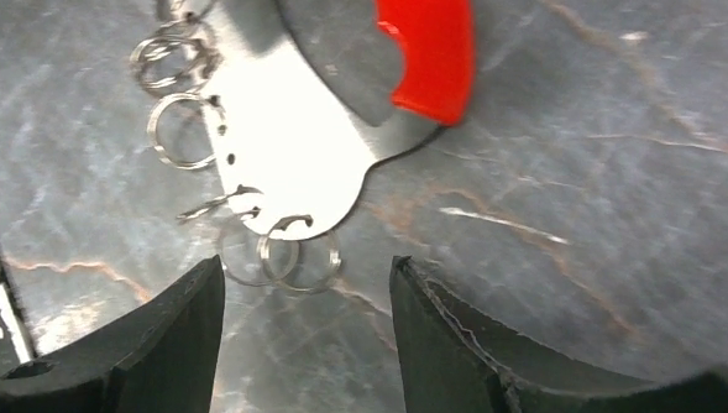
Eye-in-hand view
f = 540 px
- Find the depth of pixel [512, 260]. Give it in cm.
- about 15.0 cm
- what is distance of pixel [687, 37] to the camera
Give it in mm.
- about 144 mm
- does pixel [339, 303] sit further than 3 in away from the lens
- yep
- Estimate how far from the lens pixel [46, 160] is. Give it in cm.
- about 18.2 cm
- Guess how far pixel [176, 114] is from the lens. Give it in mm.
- about 172 mm
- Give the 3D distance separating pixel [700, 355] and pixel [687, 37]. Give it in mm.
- about 80 mm
